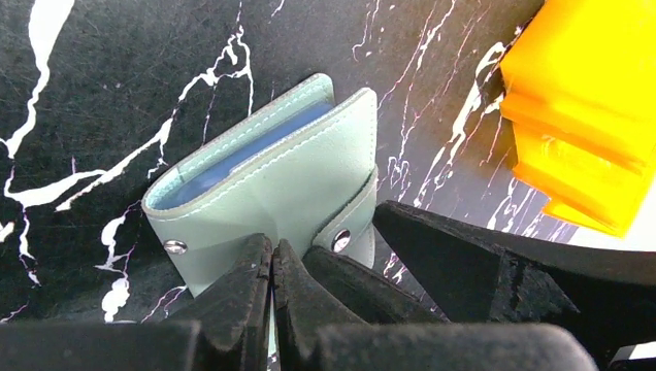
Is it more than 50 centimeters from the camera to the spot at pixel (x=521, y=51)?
nope
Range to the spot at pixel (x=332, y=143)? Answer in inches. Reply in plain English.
The spot at pixel (x=332, y=143) lies at roughly 5.7 inches from the camera.
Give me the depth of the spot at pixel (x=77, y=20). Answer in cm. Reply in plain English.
Seen from the camera, the spot at pixel (x=77, y=20) lies at a depth of 8.7 centimeters.
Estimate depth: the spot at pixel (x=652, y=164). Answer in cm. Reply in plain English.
The range from the camera to the spot at pixel (x=652, y=164) is 20.2 centimeters.
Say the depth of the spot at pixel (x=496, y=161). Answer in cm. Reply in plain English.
The estimated depth of the spot at pixel (x=496, y=161) from the camera is 30.3 centimeters.
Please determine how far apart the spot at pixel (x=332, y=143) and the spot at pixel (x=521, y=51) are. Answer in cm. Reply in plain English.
distance from the spot at pixel (x=332, y=143) to the spot at pixel (x=521, y=51) is roughly 13.3 centimeters
